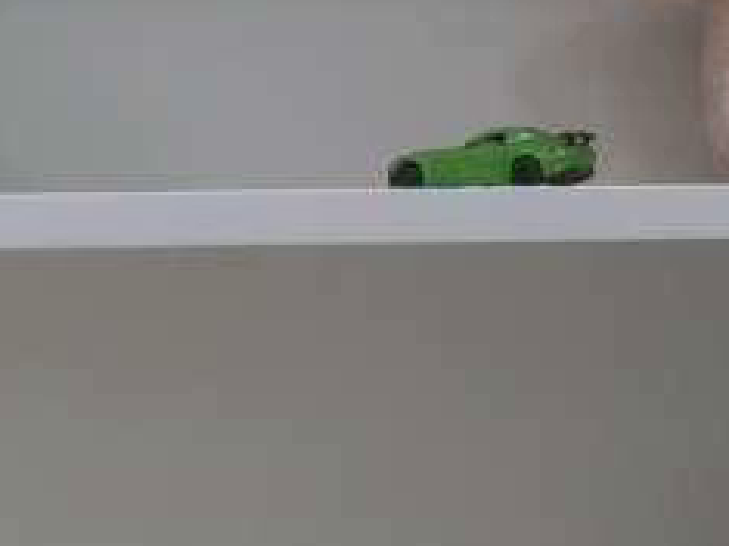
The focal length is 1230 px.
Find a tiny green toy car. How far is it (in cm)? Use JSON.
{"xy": [507, 156], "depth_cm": 46.0}
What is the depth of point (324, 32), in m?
0.629
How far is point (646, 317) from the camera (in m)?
0.650
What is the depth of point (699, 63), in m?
0.637
